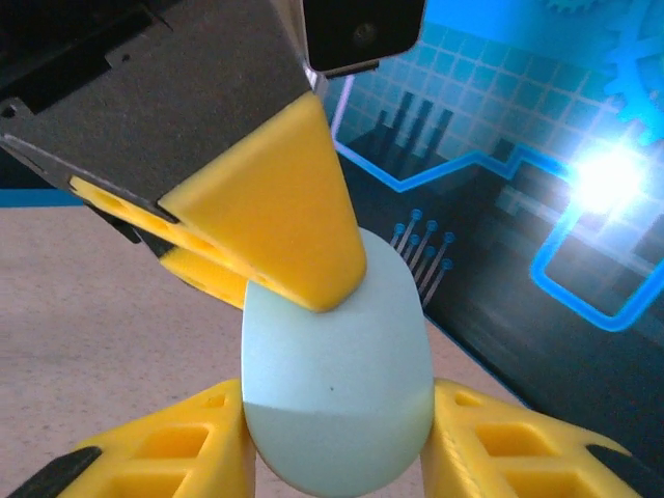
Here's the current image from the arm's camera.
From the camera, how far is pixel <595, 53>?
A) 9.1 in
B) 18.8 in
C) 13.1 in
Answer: B) 18.8 in
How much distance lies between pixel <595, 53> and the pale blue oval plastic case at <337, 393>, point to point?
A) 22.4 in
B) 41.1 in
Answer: A) 22.4 in
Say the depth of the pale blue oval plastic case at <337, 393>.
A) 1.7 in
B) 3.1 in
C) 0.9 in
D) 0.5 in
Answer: B) 3.1 in
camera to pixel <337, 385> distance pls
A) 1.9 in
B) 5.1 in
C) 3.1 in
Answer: C) 3.1 in
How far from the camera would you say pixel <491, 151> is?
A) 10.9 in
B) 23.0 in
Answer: B) 23.0 in
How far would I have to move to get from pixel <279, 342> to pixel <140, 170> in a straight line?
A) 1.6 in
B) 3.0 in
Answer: A) 1.6 in
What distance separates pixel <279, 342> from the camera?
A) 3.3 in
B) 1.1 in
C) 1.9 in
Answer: A) 3.3 in
